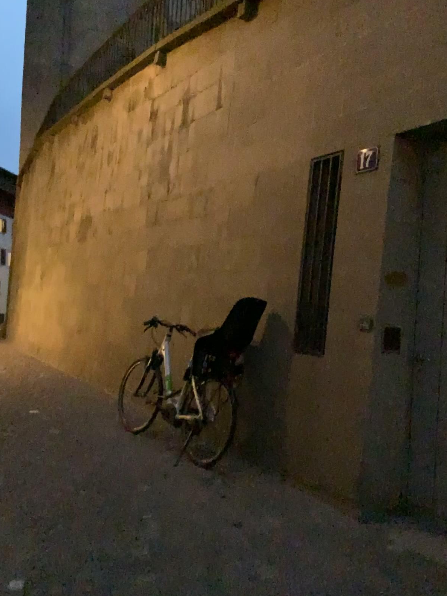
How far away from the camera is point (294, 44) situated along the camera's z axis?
479 cm

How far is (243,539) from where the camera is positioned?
10.7 feet

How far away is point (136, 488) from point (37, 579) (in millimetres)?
1287

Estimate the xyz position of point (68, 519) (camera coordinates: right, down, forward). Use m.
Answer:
(-0.89, 1.27, 3.43)

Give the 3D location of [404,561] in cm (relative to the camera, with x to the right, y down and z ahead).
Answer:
(92, 134, 308)

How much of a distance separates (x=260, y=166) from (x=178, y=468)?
2.49m

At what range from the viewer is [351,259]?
3954 mm

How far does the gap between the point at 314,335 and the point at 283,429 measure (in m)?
0.75

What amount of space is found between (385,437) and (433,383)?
46cm

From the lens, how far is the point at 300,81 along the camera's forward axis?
4635 mm

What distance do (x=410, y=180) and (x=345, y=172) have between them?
1.60 ft

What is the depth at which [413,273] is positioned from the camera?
3747 millimetres

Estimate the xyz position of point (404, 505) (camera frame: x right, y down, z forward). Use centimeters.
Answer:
(114, 130, 380)

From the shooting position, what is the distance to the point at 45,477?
4.14 metres

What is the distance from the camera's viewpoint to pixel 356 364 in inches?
150

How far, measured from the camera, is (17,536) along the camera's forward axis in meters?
3.18

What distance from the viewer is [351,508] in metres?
3.75
